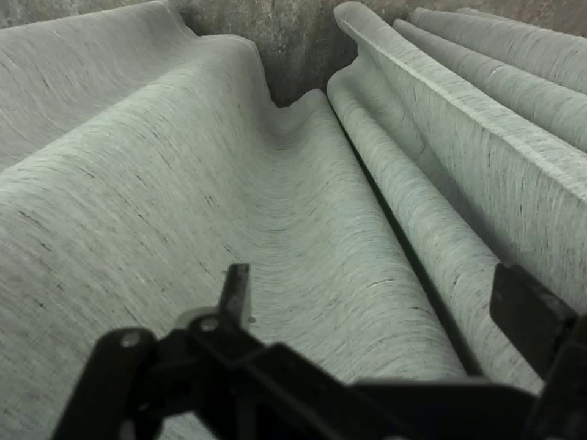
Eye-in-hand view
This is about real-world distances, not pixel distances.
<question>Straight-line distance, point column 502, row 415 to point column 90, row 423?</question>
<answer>It's about 3.1 in.</answer>
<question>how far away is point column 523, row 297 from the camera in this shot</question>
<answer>5.5 in, roughly.</answer>
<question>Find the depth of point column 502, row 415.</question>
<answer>It's 3.4 in away.</answer>
